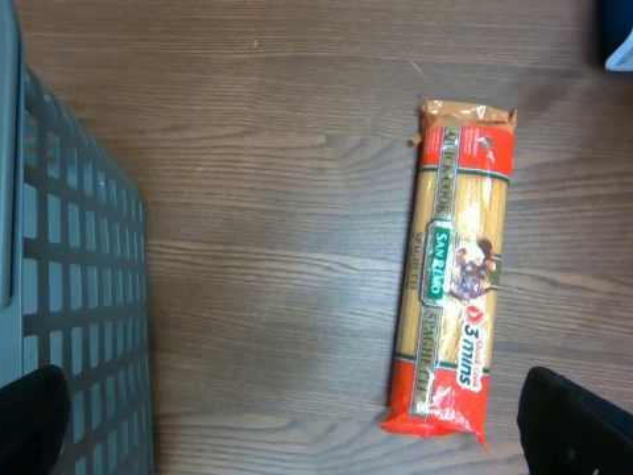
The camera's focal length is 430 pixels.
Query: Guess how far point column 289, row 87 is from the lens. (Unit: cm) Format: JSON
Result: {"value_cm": 45.4}
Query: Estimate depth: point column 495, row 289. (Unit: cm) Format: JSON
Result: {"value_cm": 40.4}
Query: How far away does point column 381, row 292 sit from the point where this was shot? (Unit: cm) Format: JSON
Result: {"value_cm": 42.8}
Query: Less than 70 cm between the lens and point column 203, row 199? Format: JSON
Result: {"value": true}
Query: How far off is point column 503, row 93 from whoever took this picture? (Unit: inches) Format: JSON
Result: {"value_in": 17.9}
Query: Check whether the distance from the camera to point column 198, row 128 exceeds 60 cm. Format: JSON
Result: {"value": false}
